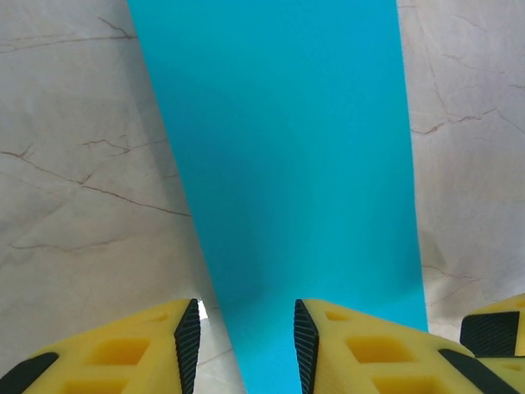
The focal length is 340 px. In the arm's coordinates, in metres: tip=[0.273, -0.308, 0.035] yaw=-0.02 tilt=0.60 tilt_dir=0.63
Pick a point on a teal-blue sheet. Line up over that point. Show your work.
Teal-blue sheet: pixel (278, 74)
Spot straight below the gripper: (220, 293)
Error right in the picture ≈ 0.020 m
Error up in the picture ≈ 0.069 m
Picture right, in the arm's axes = (cos(yaw), sin(yaw)) = (cos(-0.02), sin(-0.02)) = (1.000, -0.020)
Picture up, in the arm's axes = (-sin(yaw), cos(yaw)) = (0.020, 1.000)
Move = error right × picture right + error up × picture up = 0.020 × (1.000, -0.020) + 0.069 × (0.020, 1.000) = (0.021, 0.069) m
Target = tip + move = (0.273, -0.308) + (0.021, 0.069) = (0.294, -0.239) m
Distance to move = √(0.021² + 0.069²) = 0.072 m
Lined up to begin with (within 0.02 m)? 0.072 ≥ 0.02, so no
